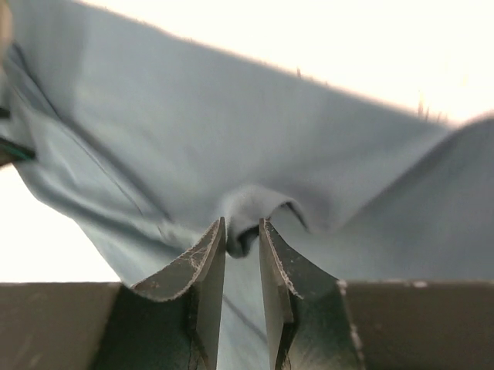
Query: I need the approach-axis distance from the fingertips to the slate blue-grey t-shirt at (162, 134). Reply in plain English.
Result: Moving straight along its axis, the tool tip reaches the level of the slate blue-grey t-shirt after 0.124 m.
Query: If you want to line up with the slate blue-grey t-shirt, is it a left or a right move? Reply in plain English.
Result: With the gripper as reference, the slate blue-grey t-shirt sits to the left.
